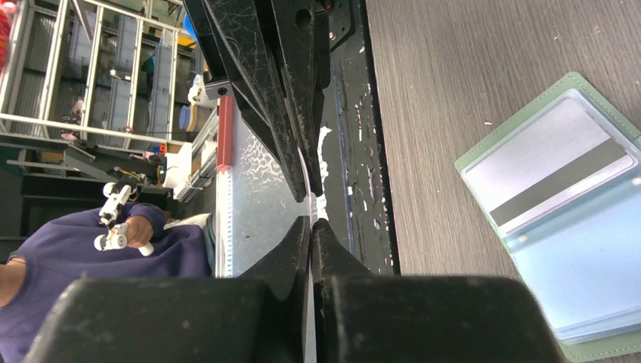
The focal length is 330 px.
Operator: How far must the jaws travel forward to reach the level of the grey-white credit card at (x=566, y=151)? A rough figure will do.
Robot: about 7 cm
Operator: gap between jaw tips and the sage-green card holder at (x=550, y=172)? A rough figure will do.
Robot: about 17 cm
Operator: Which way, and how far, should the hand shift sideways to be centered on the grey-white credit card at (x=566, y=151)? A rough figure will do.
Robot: 16 cm right
